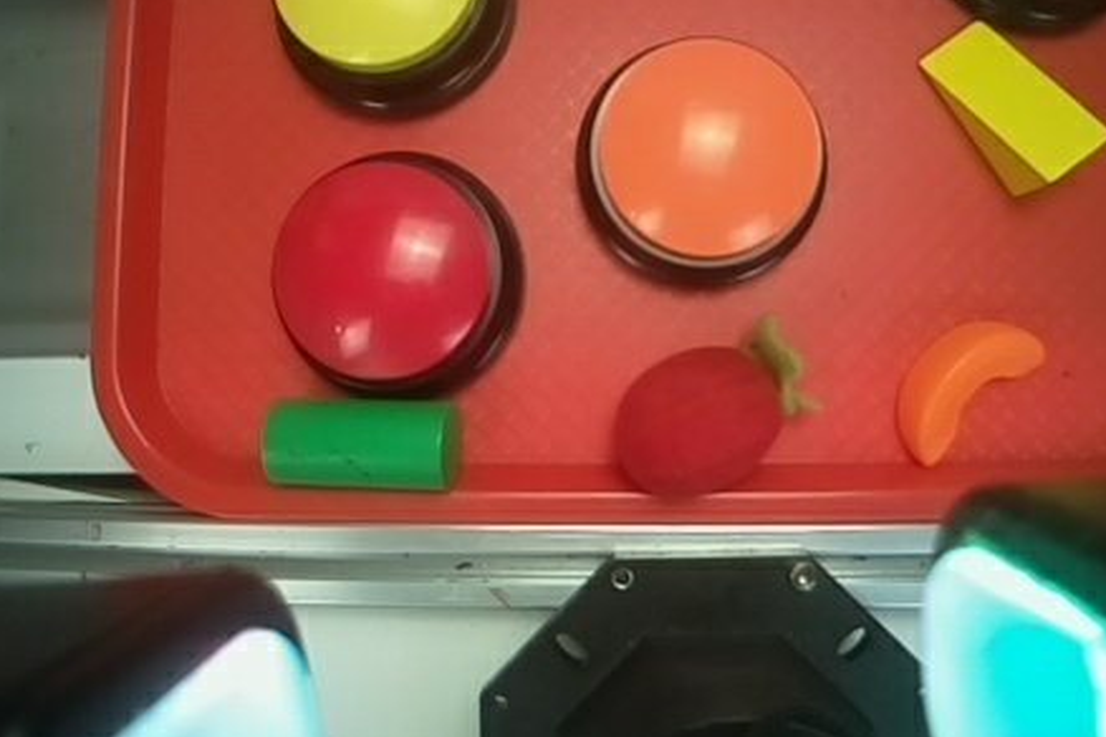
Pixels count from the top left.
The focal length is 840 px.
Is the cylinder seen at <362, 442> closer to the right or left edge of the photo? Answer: Left.
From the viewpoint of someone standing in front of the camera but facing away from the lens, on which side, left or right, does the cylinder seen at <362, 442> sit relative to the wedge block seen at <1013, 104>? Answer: Left.
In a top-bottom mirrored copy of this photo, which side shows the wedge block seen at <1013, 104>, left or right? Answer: Right.
